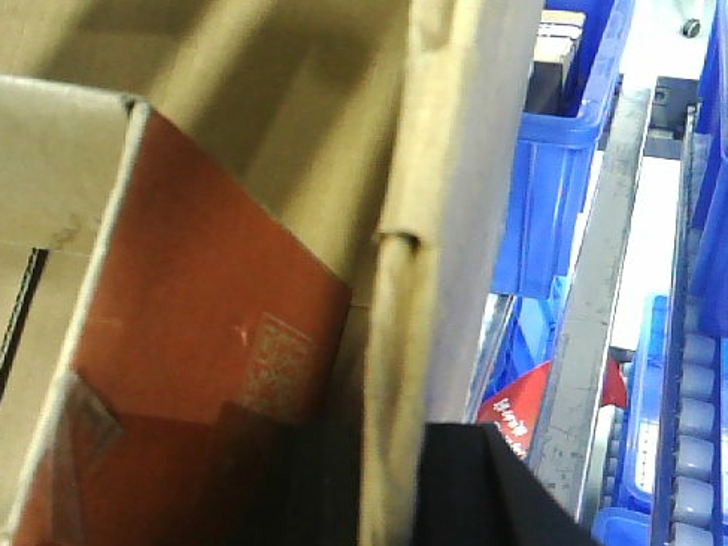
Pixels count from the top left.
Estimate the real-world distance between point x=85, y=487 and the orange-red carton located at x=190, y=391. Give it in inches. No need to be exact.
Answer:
1 inch.
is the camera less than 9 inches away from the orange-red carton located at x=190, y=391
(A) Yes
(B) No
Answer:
(A) Yes
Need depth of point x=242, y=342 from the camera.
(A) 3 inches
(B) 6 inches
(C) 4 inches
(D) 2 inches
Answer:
(B) 6 inches
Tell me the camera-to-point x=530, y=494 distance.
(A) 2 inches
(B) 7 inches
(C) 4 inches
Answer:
(C) 4 inches
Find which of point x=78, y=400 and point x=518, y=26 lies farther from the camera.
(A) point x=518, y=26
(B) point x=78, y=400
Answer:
(A) point x=518, y=26
